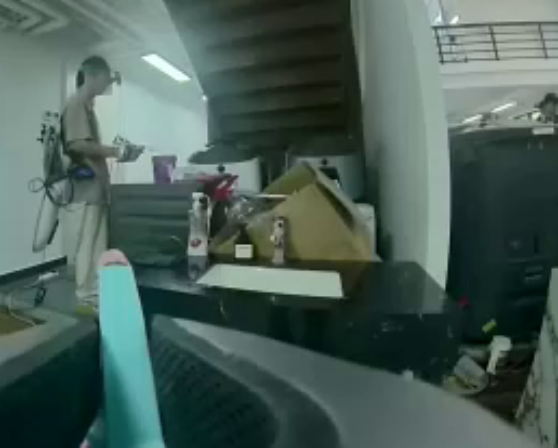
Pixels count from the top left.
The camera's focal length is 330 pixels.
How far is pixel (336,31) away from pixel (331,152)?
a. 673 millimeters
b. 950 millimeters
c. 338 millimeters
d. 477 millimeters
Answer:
b
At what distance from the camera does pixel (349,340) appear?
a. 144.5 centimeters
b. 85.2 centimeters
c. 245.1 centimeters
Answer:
b
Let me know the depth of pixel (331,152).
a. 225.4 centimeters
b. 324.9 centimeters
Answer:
a
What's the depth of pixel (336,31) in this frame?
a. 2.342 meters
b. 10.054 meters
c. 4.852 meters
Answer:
a
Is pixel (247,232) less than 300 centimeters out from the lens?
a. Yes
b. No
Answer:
a
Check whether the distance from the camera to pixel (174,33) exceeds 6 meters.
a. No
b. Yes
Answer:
a
